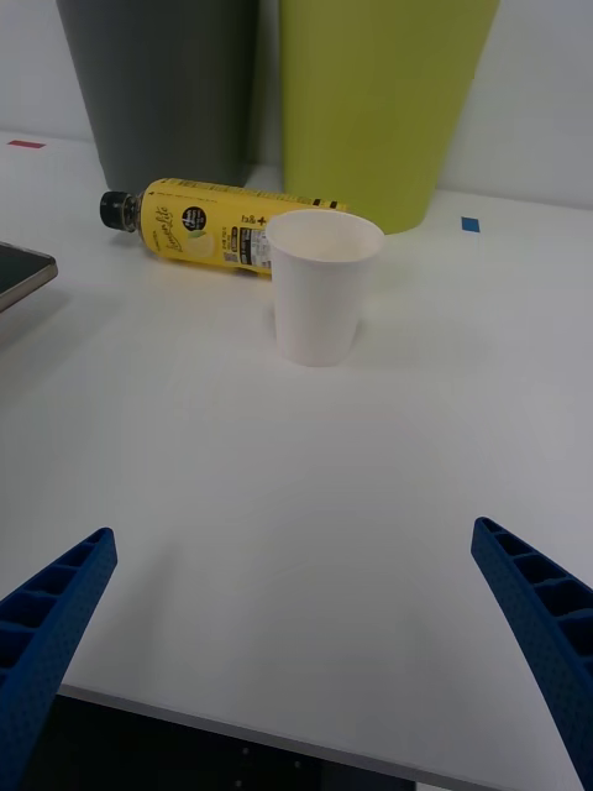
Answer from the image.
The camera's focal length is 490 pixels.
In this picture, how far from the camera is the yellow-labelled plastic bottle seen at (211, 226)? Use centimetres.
37.4 cm
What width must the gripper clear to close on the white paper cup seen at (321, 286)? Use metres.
0.058 m
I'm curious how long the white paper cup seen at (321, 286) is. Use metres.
0.102 m
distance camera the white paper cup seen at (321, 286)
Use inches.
10.9 in
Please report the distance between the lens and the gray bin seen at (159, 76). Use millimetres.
415 mm
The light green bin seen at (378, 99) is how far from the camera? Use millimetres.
399 mm
